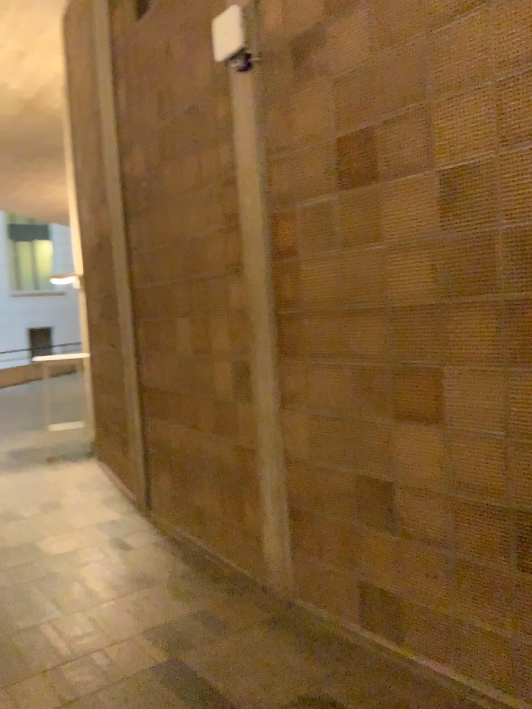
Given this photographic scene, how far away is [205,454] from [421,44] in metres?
2.56

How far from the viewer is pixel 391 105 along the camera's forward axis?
2.39 metres

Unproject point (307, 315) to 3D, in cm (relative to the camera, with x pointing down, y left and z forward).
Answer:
(-18, -19, 286)

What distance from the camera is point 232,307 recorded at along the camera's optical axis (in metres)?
3.33

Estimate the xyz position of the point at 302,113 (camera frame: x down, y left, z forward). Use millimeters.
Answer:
(-1102, -161, 2754)

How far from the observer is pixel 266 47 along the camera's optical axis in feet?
9.50

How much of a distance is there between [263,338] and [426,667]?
65.0 inches

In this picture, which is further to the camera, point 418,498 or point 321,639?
point 321,639

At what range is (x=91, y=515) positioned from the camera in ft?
15.9

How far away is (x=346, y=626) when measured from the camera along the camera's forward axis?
9.28 ft

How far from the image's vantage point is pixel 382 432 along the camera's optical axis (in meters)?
2.58

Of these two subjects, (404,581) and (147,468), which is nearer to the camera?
(404,581)

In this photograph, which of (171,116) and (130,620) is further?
(171,116)

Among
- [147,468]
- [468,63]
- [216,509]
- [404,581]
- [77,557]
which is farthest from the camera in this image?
[147,468]

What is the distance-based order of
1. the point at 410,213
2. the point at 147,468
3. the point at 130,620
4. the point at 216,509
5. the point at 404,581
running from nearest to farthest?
the point at 410,213 < the point at 404,581 < the point at 130,620 < the point at 216,509 < the point at 147,468

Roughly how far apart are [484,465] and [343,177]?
4.38 feet

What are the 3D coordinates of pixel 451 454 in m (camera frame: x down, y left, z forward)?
(0.40, -0.72, 2.33)

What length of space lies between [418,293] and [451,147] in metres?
0.56

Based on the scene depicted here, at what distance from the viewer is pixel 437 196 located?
7.45ft

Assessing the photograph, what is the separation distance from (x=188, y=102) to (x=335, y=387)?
1985 mm

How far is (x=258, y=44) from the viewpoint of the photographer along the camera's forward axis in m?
2.94

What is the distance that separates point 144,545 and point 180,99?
2.94 m

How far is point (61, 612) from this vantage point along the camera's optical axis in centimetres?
325
